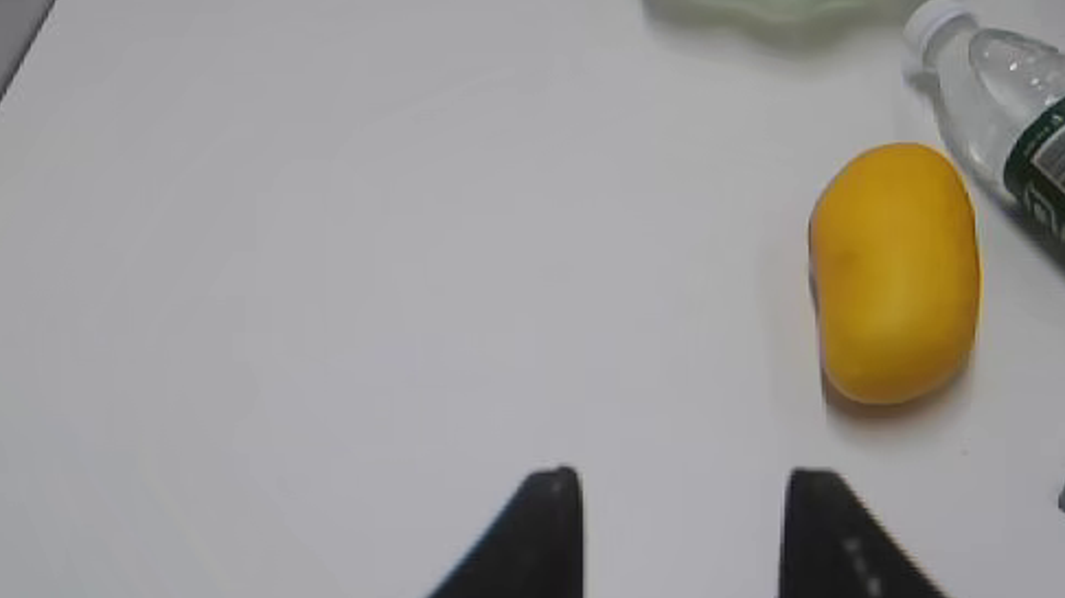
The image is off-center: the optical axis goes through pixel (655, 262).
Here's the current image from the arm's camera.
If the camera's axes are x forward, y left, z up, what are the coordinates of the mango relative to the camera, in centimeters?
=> (39.1, -8.8, -0.2)
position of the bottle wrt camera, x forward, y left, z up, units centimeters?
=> (44.5, -15.5, 5.7)
